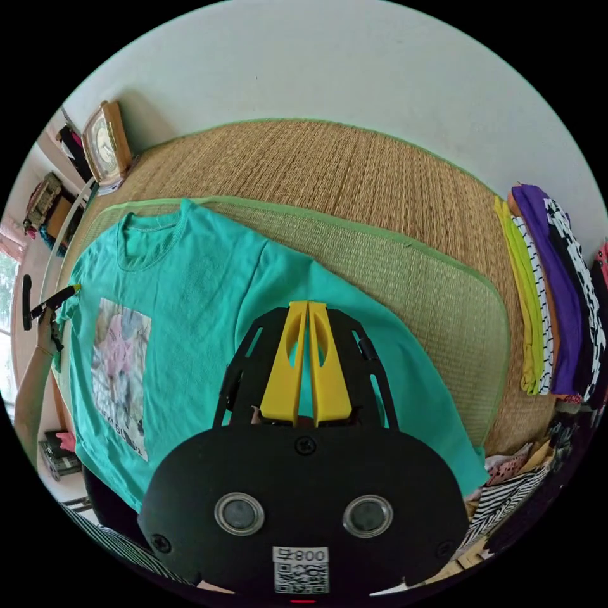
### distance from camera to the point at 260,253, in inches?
~8.3 inches

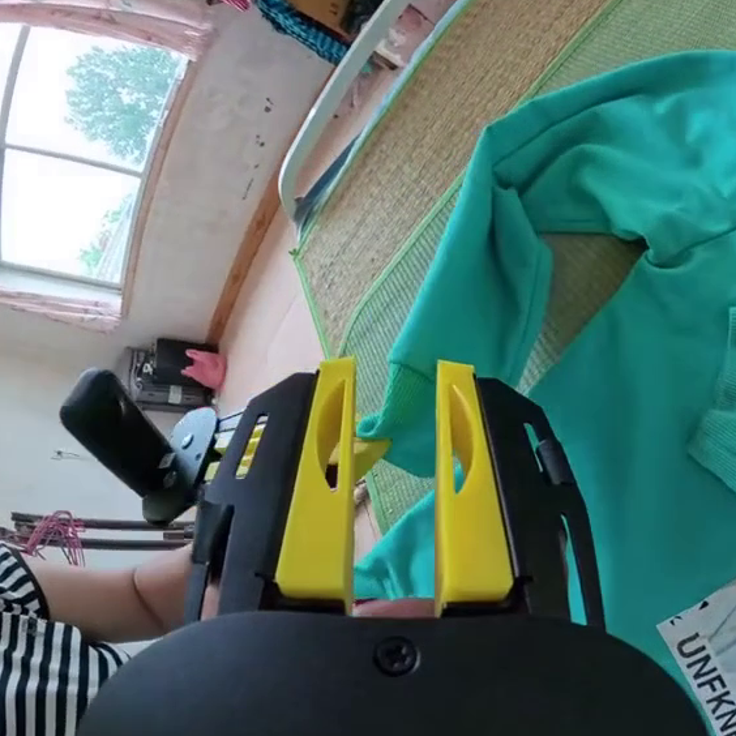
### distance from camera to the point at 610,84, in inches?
~7.2 inches

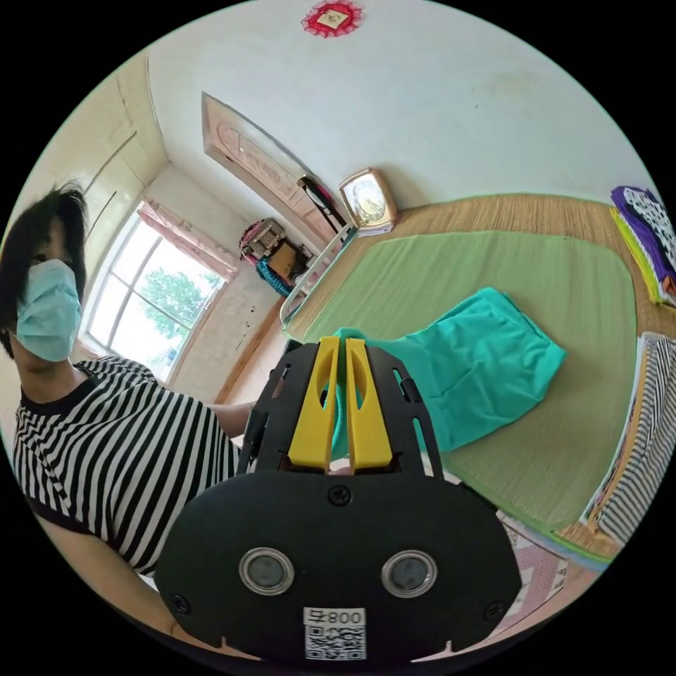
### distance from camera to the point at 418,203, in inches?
~36.0 inches

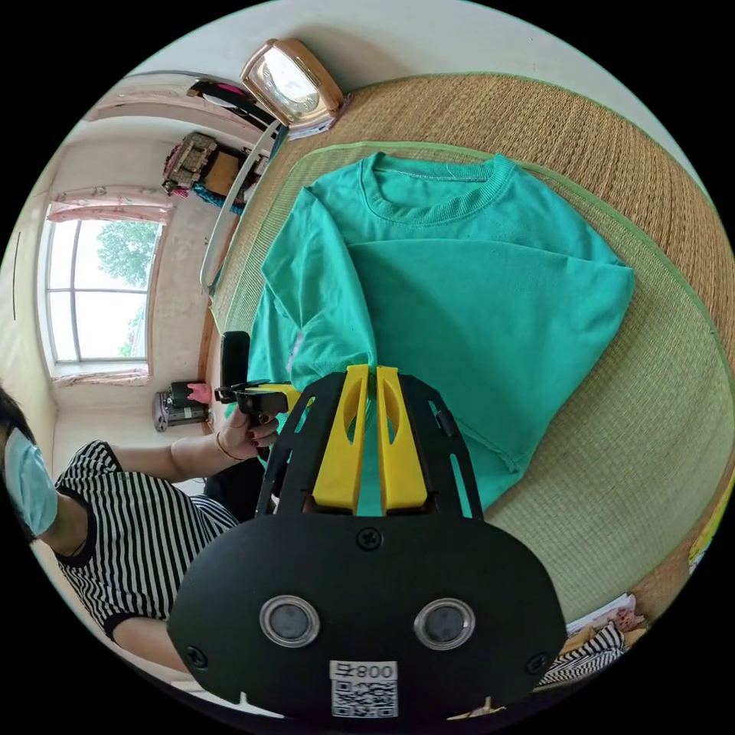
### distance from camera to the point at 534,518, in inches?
~6.5 inches

